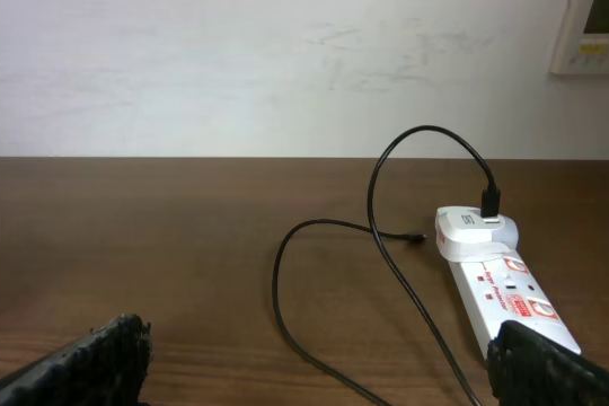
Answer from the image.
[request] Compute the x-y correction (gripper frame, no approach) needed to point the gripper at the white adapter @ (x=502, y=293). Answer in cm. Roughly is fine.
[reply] right by 15 cm, then down by 12 cm
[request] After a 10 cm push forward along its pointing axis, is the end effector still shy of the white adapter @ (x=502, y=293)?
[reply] yep
